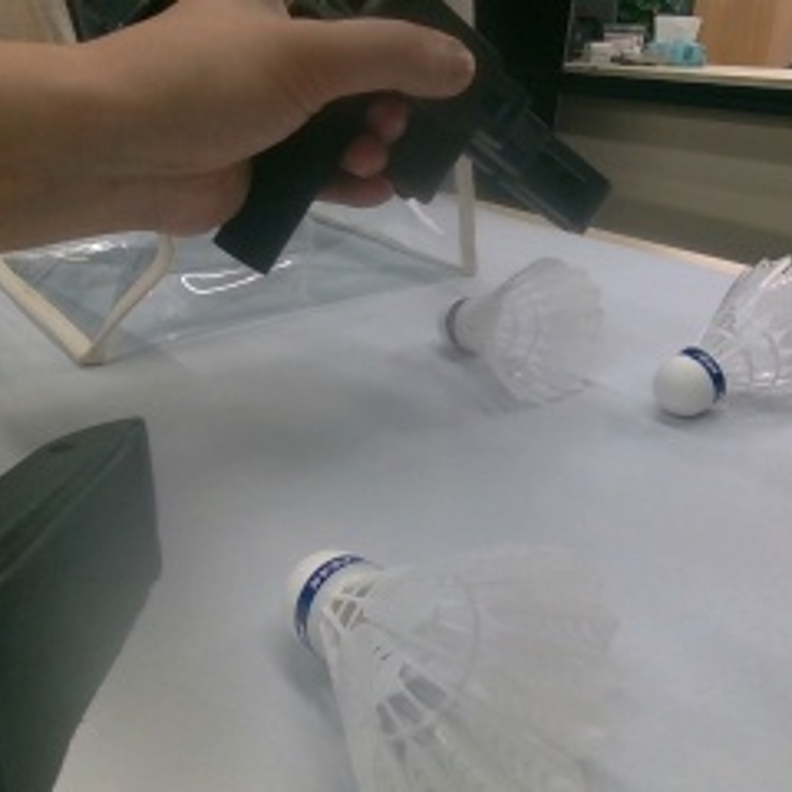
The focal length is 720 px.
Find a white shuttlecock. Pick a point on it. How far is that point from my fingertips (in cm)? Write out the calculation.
Where the fingertips would meet: at (487, 449), depth ≈ 11.2 cm
White shuttlecock: at (780, 341), depth ≈ 29.2 cm
Ahead = object depth - fingertip depth = 29.2 - 11.2 = 18.0 cm
Right of the fingertips ≈ 13.5 cm
Down from the fingertips ≈ -3.1 cm
Distance = √(ahead² + right² + down²) = √(18.0² + 13.5² + (-3.1)²) = 22.7 cm
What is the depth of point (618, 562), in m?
0.217
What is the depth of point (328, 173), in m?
0.257
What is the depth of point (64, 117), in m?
0.196
